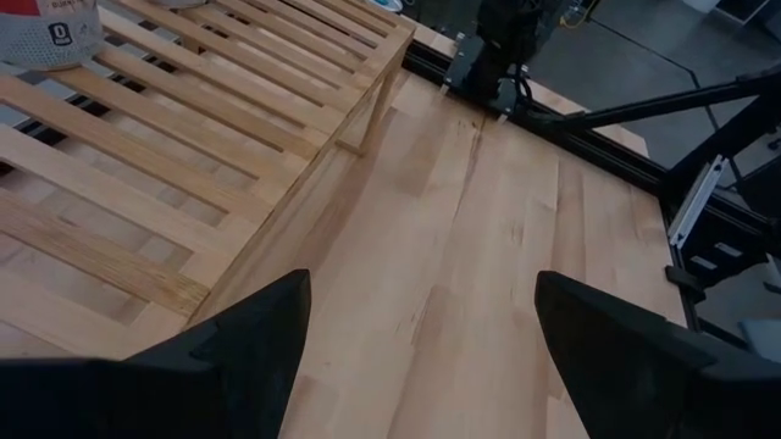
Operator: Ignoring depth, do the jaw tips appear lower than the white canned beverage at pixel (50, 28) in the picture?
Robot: Yes.
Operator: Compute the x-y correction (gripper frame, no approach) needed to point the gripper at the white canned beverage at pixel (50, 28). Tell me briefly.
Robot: Go 6.8 inches to the left and 3.1 inches up.
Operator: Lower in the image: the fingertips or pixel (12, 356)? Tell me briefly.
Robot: Pixel (12, 356) is lower in the image.
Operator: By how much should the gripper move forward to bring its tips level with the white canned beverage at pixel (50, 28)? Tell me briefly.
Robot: About 4.3 inches, forward only.
